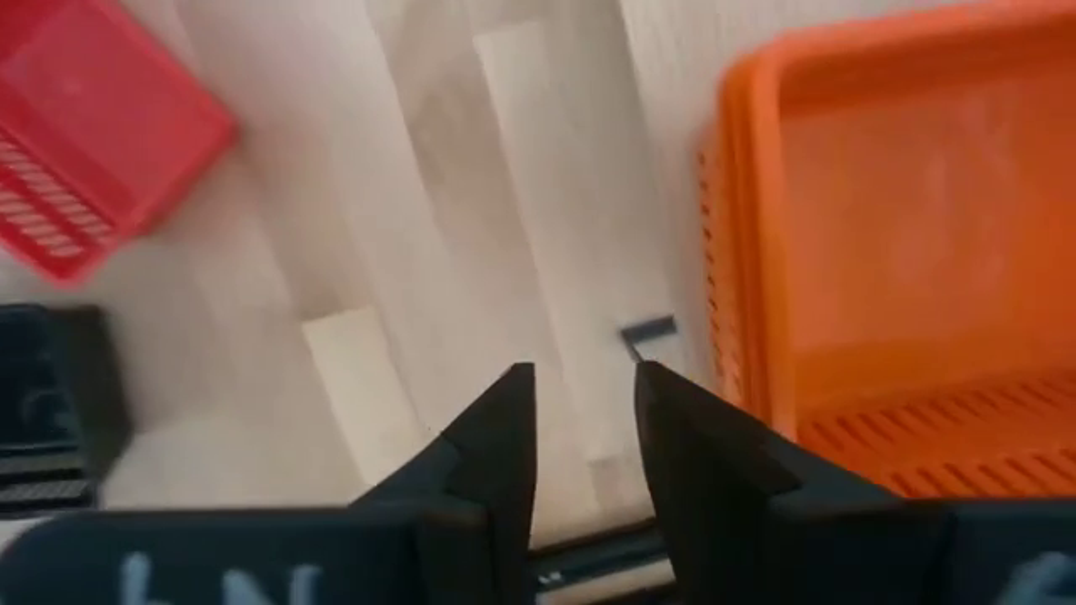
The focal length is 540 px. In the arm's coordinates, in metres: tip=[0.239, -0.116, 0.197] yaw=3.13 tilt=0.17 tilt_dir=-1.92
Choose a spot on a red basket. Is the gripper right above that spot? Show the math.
Red basket: pixel (113, 126)
Going straight down, the gripper lands at: (532, 261)
Error right in the picture ≈ -0.222 m
Error up in the picture ≈ 0.074 m
Picture right, in the arm's axes = (cos(yaw), sin(yaw)) = (cos(3.13), sin(3.13)) = (-1.000, 0.012)
Picture up, in the arm's axes = (-sin(yaw), cos(yaw)) = (-0.012, -1.000)
Move = error right · picture right + error up · picture up = -0.222 · (-1.000, 0.012) + 0.074 · (-0.012, -1.000) = (0.221, -0.077) m
Target = tip + move = (0.239, -0.116) + (0.221, -0.077) = (0.460, -0.193) m
Length of the move = √(0.221² + (-0.077)²) = 0.234 m
Lined up (within 0.02 m)? 0.234 ≥ 0.02, so no
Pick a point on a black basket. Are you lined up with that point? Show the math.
Black basket: pixel (64, 426)
Going straight down, the gripper lands at: (532, 261)
Error right in the picture ≈ -0.267 m
Error up in the picture ≈ -0.089 m
Picture right, in the arm's axes = (cos(yaw), sin(yaw)) = (cos(3.13), sin(3.13)) = (-1.000, 0.012)
Picture up, in the arm's axes = (-sin(yaw), cos(yaw)) = (-0.012, -1.000)
Move = error right · picture right + error up · picture up = -0.267 · (-1.000, 0.012) + (-0.089) · (-0.012, -1.000) = (0.268, 0.086) m
Target = tip + move = (0.239, -0.116) + (0.268, 0.086) = (0.507, -0.030) m
Length of the move = √(0.268² + 0.086²) = 0.281 m
Lined up (within 0.02 m)? 0.281 ≥ 0.02, so no
